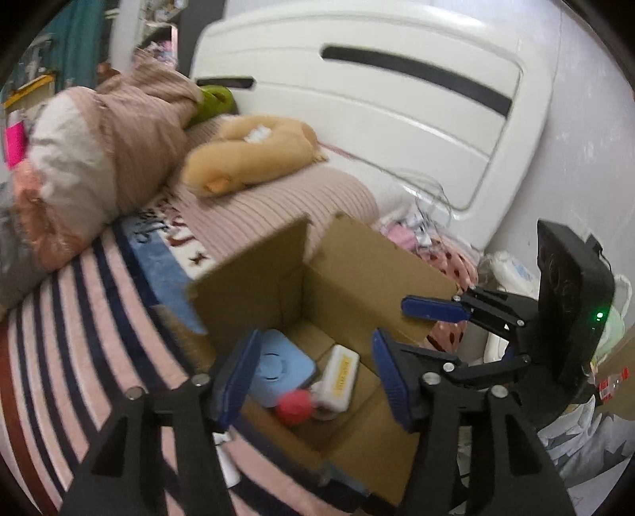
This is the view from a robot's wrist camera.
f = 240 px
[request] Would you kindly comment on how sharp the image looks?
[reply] The image looks somewhat soft and slightly blurry, with little fine detail.
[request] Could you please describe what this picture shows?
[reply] A wide-angle view shows black and blue gripper fingers around an open cardboard box holding a few small items, on a bed with striped bedding, a bunched-up quilt and a white headboard.
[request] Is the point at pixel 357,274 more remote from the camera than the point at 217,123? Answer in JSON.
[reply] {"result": false}
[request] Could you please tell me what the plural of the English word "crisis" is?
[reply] The plural of "crisis" is "crises".
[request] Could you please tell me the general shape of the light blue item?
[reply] A square with rounded corners.
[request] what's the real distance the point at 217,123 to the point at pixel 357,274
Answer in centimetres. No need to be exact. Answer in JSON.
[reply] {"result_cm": 67}
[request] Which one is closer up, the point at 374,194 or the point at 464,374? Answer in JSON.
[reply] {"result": "point at 464,374"}
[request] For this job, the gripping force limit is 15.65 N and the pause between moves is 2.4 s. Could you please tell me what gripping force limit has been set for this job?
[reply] The gripping force limit is set to 15.65 N.
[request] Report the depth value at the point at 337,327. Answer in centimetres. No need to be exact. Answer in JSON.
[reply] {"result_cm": 30}
